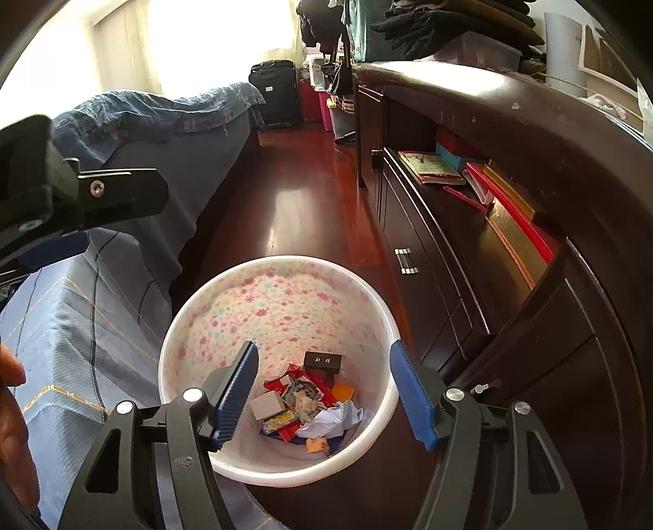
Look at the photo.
From the look of it, the spot at (358, 153) is 106.3 cm from the camera.
The z-distance from the camera to the spot at (451, 411) is 6.6 cm.
Measured in 3D, the distance from the spot at (272, 259) to the spot at (358, 153) is 100.9 cm.
Along the camera's viewing axis, the spot at (272, 259) is 26.5 cm out.
The spot at (449, 375) appears at a camera distance of 35.3 cm.
Checking the spot at (345, 263) against the spot at (150, 258), the farther from the camera turns out to be the spot at (345, 263).
